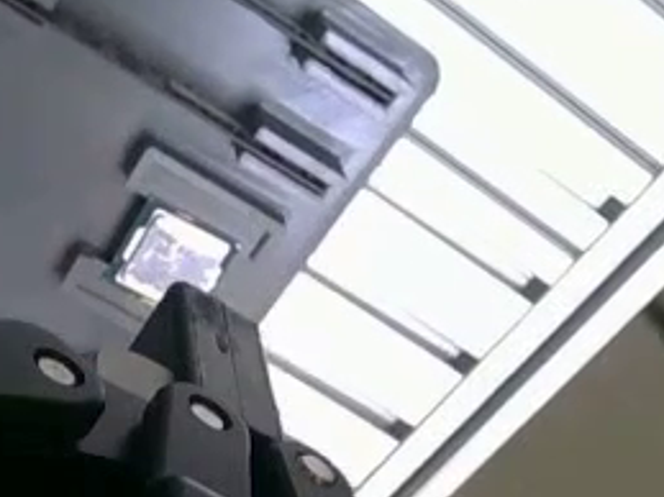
From where this photo was taken, how far away is point (465, 19)?
Around 14.2 inches
Could you work out the distance between point (473, 49) and point (257, 73)?
Around 2.9 inches
What's the distance from my viewpoint to point (473, 49)?
Around 14.3 inches
Report the depth value at point (288, 277).
Around 15.0 inches
